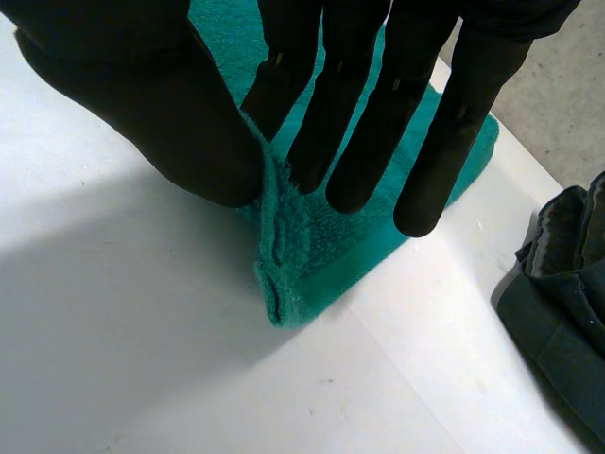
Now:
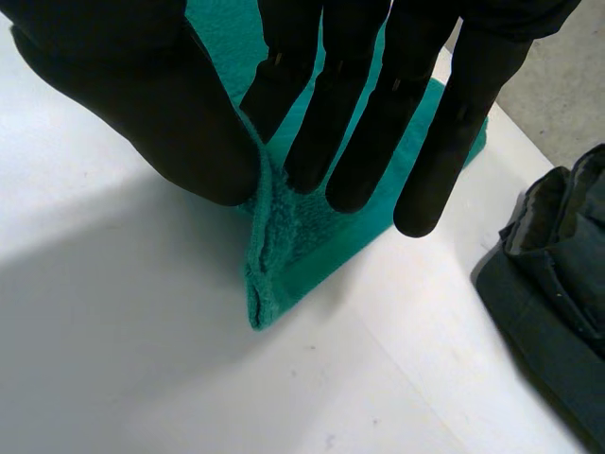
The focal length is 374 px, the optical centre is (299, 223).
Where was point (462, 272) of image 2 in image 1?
[481, 295]
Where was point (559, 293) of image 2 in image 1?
[591, 320]
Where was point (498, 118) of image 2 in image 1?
[504, 137]
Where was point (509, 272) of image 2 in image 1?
[533, 296]
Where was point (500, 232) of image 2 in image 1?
[516, 253]
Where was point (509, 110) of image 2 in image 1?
[514, 129]
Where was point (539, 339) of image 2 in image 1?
[570, 369]
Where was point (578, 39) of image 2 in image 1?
[582, 60]
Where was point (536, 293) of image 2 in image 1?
[564, 319]
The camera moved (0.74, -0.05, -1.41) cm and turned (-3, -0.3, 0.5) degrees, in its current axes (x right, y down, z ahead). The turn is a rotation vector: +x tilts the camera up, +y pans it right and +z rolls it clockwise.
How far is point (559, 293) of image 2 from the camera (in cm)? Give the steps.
In image 1: (591, 320)
Lens distortion: small
Without the rotation = (591, 320) rotated by (3, 0.3, -0.5) degrees = (591, 297)
Shift in x = 591 - 559 = 32 px
Pixels from centre = 591 - 299 = 292 px
Depth = (focal length * move right - pixels from centre * move ahead) / shift = (374 * 0.74 - 292 * (-1.41)) / 32 = (276.76 - (-411.72)) / 32 = 688.48 / 32 = 21.5 cm
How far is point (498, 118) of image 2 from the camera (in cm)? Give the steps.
In image 1: (504, 137)
Lens distortion: small
Without the rotation = (504, 137) rotated by (3, 0.3, -0.5) degrees = (509, 114)
Shift in x = 509 - 498 = 11 px
Pixels from centre = 509 - 299 = 210 px
Depth = (focal length * move right - pixels from centre * move ahead) / shift = (374 * 0.74 - 210 * (-1.41)) / 11 = (276.76 - (-296.1)) / 11 = 572.86 / 11 = 52.1 cm
